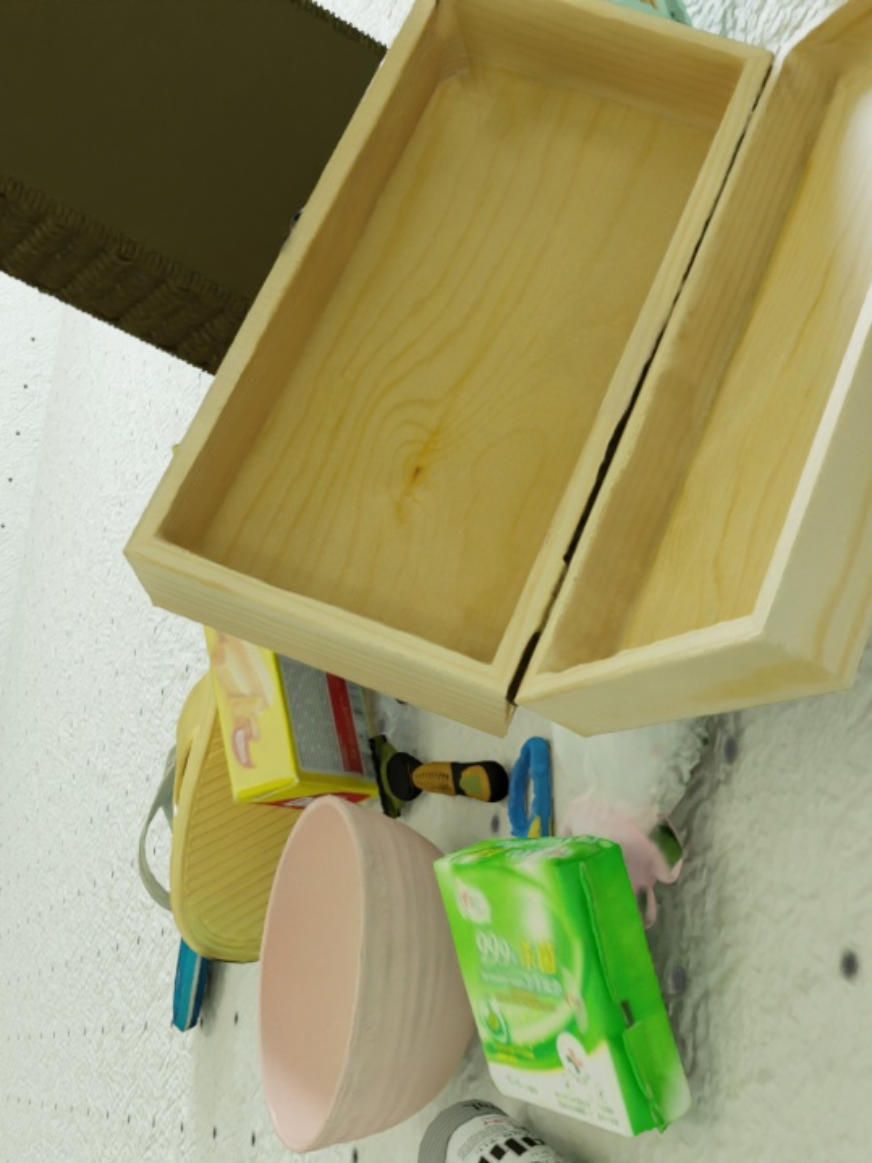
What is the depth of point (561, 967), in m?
0.505
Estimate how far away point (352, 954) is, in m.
0.626
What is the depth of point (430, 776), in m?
0.698
